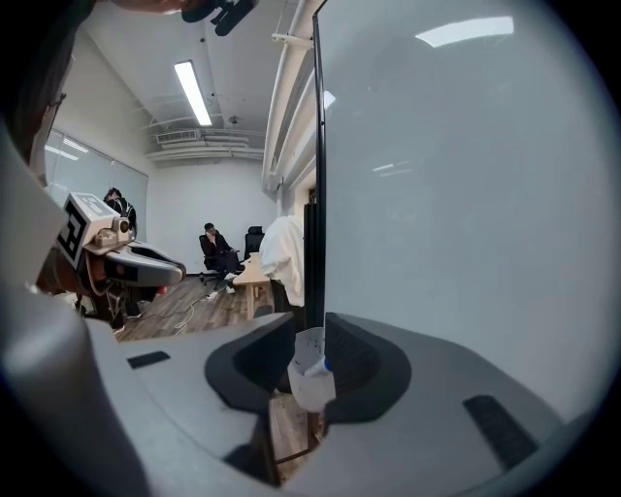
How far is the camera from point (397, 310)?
0.104m

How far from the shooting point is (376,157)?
11.1cm

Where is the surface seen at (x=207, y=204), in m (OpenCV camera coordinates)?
(-2.177, -0.844, 2.658)

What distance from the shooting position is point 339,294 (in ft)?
0.572

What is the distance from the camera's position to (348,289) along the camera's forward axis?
158 millimetres

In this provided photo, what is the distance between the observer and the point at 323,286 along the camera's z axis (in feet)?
0.667

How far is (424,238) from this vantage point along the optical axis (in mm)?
85

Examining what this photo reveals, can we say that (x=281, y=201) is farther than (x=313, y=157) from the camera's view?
Yes

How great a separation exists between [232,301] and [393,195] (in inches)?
96.34

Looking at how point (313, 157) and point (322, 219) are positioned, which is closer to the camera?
point (322, 219)

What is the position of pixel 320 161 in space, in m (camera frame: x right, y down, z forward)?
(0.014, -0.115, 0.188)

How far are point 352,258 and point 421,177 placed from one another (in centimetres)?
9.8

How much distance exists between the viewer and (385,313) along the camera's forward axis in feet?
0.373

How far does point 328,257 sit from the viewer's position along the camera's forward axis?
193mm

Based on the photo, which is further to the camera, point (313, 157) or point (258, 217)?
point (258, 217)

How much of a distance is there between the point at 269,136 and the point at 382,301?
62.07 inches

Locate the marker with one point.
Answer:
(310, 374)

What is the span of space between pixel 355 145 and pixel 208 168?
3670mm
